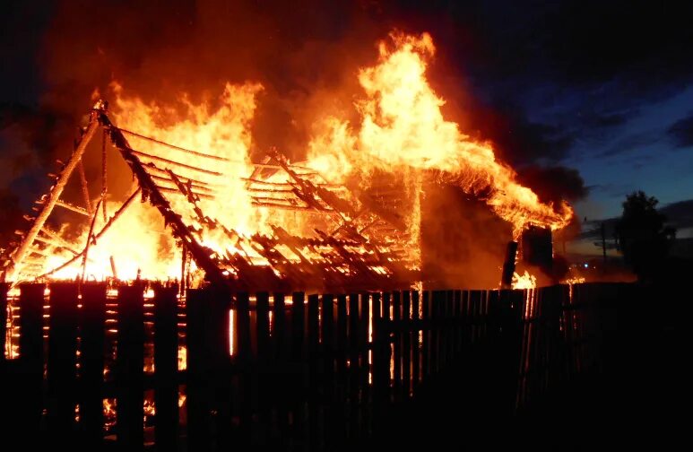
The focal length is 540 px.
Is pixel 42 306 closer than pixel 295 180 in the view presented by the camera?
Yes

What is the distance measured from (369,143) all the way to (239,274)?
20.2 ft

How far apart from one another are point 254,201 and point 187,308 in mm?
9111

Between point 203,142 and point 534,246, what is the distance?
1036cm

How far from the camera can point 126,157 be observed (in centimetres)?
962

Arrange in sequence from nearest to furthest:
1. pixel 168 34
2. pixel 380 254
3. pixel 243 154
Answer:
1. pixel 380 254
2. pixel 243 154
3. pixel 168 34

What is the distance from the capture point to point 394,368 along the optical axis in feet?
20.0

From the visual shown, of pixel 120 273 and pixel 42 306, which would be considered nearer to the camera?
pixel 42 306

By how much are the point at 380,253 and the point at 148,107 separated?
10476 mm

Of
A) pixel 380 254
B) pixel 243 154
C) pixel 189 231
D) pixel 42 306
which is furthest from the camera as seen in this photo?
pixel 243 154

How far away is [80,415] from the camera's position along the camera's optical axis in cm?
325

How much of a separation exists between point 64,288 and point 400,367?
3.93 m

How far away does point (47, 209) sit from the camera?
10266mm

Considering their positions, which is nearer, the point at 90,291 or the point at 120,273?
the point at 90,291

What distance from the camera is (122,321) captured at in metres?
3.51

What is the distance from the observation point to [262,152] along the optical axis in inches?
646

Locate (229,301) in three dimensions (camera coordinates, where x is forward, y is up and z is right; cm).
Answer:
(410, -58, -89)

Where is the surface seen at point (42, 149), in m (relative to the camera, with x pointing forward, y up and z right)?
(23.84, 3.41, -13.51)

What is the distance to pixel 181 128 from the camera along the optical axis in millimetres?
15961

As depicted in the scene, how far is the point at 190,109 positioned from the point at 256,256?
29.8 feet

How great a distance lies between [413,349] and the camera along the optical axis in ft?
21.0

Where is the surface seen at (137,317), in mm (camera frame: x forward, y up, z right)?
(3531, -605, -1375)

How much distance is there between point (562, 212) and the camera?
53.6 feet
